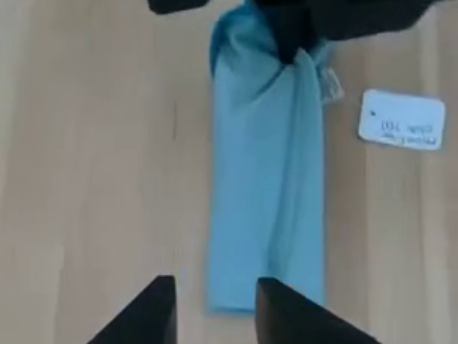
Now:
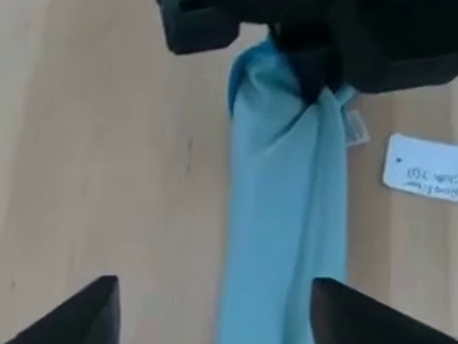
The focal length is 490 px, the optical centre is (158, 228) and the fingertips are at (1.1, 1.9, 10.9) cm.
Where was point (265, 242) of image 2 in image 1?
[248, 198]
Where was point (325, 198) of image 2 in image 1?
[302, 155]
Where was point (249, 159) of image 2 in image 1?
[230, 120]
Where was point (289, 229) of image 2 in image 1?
[270, 185]
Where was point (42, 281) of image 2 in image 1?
[39, 248]
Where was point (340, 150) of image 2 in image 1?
[316, 108]
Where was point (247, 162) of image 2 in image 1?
[229, 123]
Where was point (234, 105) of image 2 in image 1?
[215, 67]
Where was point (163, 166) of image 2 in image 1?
[151, 131]
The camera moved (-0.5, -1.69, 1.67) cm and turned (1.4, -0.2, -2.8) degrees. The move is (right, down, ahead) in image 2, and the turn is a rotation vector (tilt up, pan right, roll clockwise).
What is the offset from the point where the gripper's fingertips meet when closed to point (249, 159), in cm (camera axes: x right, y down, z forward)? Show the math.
In image 1: (230, 120)
Lens distortion: small
Corrected for the turn = (230, 120) rotated by (-1.4, 0.2, 2.8) degrees = (236, 136)
Parallax in y = 136 − 159 = -23 px
Pixels from centre = 136 − 228 = -92 px
Depth = (focal length × move down − pixels from centre × move ahead) / parallax = (490 × (-1.69) − (-92) × 1.67) / (-23) = (-828.1 − (-153.64)) / (-23) = -674.46 / (-23) = 29.3 cm
Right of the camera = (x − centre x) × depth / focal length = (249 − 158) × 29.3 / 490 = 5.4 cm
Down from the camera = (y − centre y) × depth / focal length = (159 − 228) × 29.3 / 490 = -4.1 cm
Offset = (right, down, depth) − fingertips = (5.4, -4.1, 29.3) − (1.1, 1.9, 10.9) = (4.3, -6.0, 18.4) cm
Between the fingers? no
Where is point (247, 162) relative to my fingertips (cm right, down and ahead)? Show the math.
In image 1: (229, 123)
Lens distortion: small
Corrected for the turn = (229, 123) rotated by (-1.4, 0.2, 2.8) degrees = (235, 139)
Parallax in y = 139 − 162 = -23 px
Pixels from centre = 139 − 228 = -89 px
Depth = (focal length × move down − pixels from centre × move ahead) / parallax = (490 × (-1.69) − (-89) × 1.67) / (-23) = (-828.1 − (-148.63)) / (-23) = -679.47 / (-23) = 29.5 cm
Right of the camera = (x − centre x) × depth / focal length = (247 − 158) × 29.5 / 490 = 5.4 cm
Down from the camera = (y − centre y) × depth / focal length = (162 − 228) × 29.5 / 490 = -4.0 cm
Offset = (right, down, depth) − fingertips = (5.4, -4.0, 29.5) − (1.1, 1.9, 10.9) = (4.3, -5.9, 18.6) cm
Between the fingers? no
